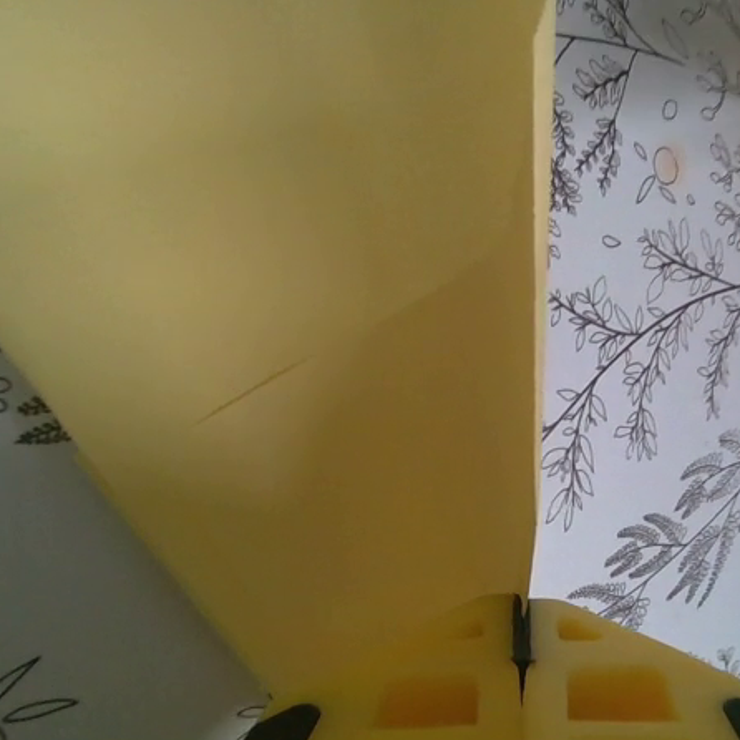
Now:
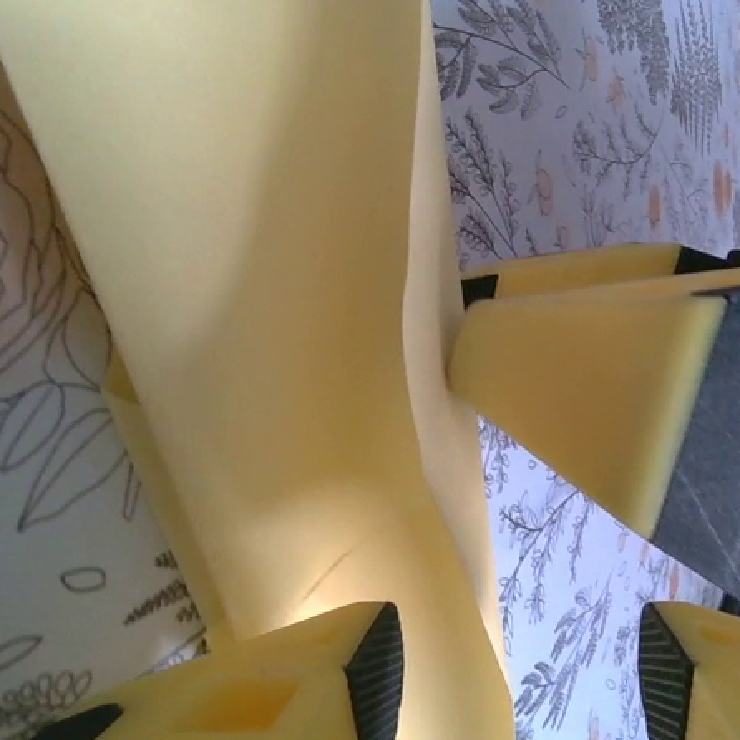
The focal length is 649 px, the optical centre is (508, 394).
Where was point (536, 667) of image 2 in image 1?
[648, 519]
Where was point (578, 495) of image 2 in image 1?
[714, 303]
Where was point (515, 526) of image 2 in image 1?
[583, 322]
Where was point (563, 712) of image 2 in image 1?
[708, 585]
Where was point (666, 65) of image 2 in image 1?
out of view
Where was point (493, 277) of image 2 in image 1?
moved
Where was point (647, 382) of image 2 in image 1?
out of view
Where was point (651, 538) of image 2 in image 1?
moved
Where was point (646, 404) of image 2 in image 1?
out of view
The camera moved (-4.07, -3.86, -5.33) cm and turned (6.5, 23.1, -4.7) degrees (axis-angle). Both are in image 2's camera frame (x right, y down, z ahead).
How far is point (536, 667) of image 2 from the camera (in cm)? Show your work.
Same point in image 1: (648, 519)
Lens distortion: small
With the camera's turn undone = (648, 519) rotated by (-6.5, -23.1, 4.7) degrees = (369, 599)
Parallax in x = 369 - 536 = -167 px
Pixels from centre = 369 - 508 = -139 px
Depth = (focal length * move right - pixels from centre * move ahead) / parallax = (649 * (-4.07) - (-139) * (-5.33)) / (-167) = (-2641.43 - 740.87) / (-167) = -3382.3 / (-167) = 20.3 cm
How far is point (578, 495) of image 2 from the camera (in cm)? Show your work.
Same point in image 1: (714, 303)
Lens distortion: small
With the camera's turn undone = (714, 303) rotated by (-6.5, -23.1, 4.7) degrees = (448, 386)
Parallax in x = 448 - 578 = -130 px
Pixels from centre = 448 - 508 = -60 px
Depth = (focal length * move right - pixels from centre * move ahead) / parallax = (649 * (-4.07) - (-60) * (-5.33)) / (-130) = (-2641.43 - 319.8) / (-130) = -2961.23 / (-130) = 22.8 cm
